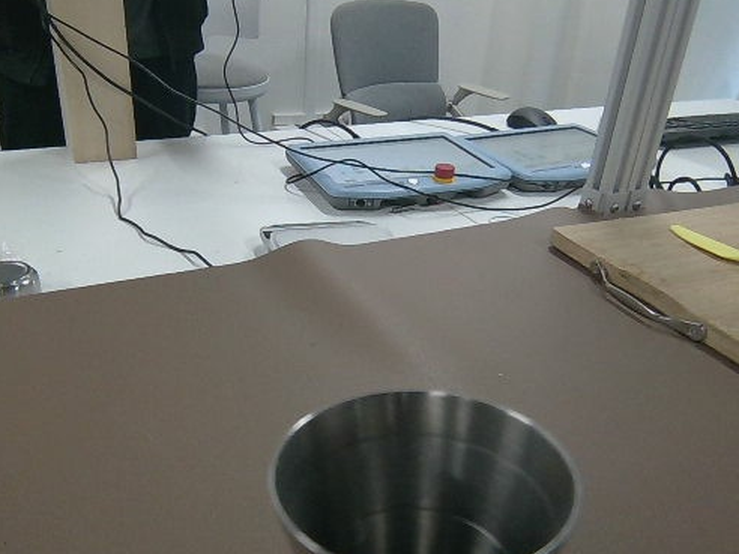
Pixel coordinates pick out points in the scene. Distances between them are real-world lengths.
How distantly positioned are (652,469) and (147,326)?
0.33 meters

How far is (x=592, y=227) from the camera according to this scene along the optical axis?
652 mm

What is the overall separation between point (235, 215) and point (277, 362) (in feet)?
1.67

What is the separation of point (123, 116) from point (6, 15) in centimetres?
36.2

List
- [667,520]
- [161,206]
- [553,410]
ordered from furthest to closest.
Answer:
1. [161,206]
2. [553,410]
3. [667,520]

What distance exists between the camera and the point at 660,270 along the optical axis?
0.58 metres

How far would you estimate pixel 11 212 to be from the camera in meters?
0.88

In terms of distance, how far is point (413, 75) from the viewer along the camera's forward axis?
2279 mm

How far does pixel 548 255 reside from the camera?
0.63 metres

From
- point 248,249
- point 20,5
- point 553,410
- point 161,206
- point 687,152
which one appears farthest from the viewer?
point 687,152

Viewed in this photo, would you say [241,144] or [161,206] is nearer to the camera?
[161,206]

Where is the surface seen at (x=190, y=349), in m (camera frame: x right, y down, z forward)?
(-0.118, 0.047, 0.454)

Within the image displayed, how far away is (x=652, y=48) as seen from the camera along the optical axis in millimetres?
648

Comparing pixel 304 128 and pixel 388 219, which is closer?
pixel 388 219

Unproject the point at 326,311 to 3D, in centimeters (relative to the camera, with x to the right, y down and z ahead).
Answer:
(-3.1, 2.5, 51.0)

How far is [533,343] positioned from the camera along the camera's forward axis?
49.6cm

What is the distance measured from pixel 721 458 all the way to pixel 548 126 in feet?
3.30

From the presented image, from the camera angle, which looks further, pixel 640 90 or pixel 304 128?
pixel 304 128

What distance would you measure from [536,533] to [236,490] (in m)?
0.21

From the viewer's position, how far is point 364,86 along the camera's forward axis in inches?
85.65

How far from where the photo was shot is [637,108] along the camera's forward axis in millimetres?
673

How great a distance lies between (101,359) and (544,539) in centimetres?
34.3

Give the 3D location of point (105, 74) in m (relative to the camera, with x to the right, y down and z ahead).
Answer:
(-0.381, -0.293, 1.014)
